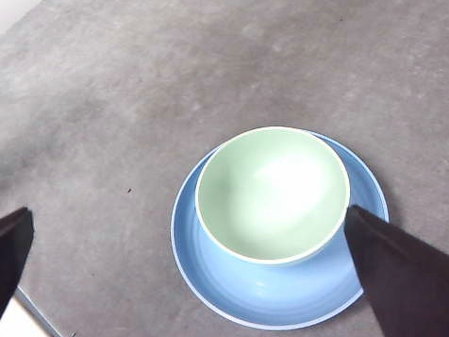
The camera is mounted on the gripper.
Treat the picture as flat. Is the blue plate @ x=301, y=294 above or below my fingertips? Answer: Below.
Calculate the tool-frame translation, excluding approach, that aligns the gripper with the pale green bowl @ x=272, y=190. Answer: Right: 85mm / down: 154mm.
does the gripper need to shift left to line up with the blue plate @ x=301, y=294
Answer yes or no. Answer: No.
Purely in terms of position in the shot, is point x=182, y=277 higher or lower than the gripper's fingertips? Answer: Lower.
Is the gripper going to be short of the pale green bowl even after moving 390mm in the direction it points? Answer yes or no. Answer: No.
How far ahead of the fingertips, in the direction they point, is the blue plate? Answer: 185mm.
